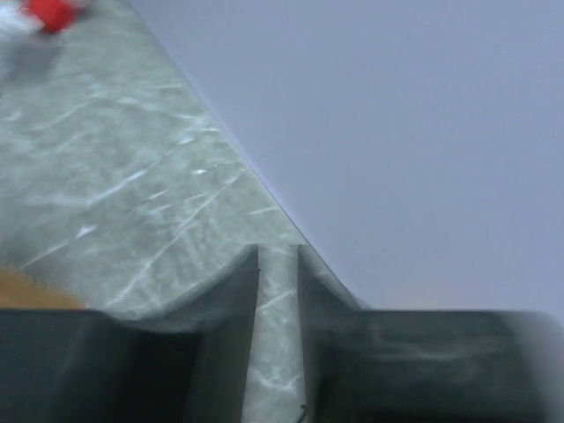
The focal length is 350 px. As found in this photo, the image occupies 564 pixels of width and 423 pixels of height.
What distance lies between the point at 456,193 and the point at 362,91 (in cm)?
18.1

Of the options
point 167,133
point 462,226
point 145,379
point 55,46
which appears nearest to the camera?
point 145,379

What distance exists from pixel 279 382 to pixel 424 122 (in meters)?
0.412

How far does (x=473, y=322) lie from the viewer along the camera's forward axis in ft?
0.110

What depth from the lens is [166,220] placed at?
0.508 meters

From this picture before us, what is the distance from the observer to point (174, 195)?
0.531 m

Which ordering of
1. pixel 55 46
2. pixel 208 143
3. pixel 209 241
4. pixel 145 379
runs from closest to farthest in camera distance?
pixel 145 379 < pixel 55 46 < pixel 209 241 < pixel 208 143

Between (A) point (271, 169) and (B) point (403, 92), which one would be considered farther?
(A) point (271, 169)

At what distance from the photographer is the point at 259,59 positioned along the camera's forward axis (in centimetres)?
52.9

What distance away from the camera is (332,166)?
0.541 m

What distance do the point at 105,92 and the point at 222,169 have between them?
0.215m

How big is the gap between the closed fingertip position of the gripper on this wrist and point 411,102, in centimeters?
35.3

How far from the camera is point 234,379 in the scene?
7.6cm

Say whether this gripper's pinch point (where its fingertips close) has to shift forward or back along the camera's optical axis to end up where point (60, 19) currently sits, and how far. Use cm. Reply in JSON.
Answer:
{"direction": "forward", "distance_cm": 4.6}

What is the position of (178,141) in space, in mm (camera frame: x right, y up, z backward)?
(-184, 114, -576)

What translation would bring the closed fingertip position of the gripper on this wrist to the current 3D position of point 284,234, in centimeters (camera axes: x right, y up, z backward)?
(-0.3, -2.7, -47.2)

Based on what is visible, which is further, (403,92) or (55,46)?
(403,92)

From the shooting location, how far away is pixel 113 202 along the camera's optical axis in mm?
475

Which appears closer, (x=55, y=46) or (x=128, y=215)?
(x=55, y=46)

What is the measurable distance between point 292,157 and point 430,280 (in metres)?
0.294

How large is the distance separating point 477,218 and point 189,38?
0.536 metres

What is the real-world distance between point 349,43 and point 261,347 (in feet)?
1.435

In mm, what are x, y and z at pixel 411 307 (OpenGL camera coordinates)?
(204, -163, -576)

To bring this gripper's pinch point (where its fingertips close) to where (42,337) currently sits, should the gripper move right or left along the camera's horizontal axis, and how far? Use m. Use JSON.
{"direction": "left", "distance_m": 0.018}

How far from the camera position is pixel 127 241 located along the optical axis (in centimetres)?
46.4

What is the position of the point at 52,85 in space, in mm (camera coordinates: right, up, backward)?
(-340, 178, -492)

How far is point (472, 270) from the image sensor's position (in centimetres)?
48.1
